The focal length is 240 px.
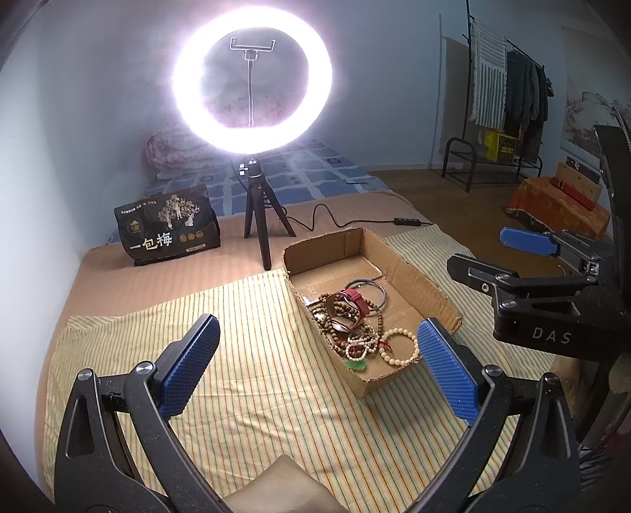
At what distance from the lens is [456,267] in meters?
0.140

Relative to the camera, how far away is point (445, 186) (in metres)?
1.687

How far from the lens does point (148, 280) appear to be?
0.430 m

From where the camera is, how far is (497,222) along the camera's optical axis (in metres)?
1.248

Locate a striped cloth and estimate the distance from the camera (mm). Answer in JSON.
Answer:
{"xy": [245, 316], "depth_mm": 365}

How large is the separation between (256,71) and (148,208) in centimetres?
35.0

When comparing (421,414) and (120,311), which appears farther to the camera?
(120,311)

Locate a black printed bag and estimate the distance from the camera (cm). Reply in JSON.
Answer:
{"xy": [168, 229], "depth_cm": 46.1}

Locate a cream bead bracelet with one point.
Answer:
(400, 347)

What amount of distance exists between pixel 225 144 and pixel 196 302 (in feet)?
0.919

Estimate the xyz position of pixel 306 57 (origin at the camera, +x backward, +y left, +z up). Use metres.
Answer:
(-0.286, 0.015, 0.293)

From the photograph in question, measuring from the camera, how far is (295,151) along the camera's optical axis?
127.4 centimetres

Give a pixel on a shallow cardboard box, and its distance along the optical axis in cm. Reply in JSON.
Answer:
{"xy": [410, 276], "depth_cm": 36.5}

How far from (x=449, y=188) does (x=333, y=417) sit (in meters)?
1.890

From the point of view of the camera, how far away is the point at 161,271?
454 millimetres

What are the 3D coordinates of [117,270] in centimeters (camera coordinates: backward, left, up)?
(-44.7, 48.7, -5.3)

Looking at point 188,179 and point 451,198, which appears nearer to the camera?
point 188,179

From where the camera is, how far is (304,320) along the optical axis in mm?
357

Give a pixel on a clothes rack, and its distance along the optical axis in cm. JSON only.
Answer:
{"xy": [471, 72], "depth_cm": 120.3}

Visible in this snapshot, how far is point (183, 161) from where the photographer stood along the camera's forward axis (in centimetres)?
100.1

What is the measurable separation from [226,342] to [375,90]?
1902 millimetres

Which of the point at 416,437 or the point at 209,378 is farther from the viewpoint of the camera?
the point at 209,378

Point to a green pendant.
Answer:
(357,365)
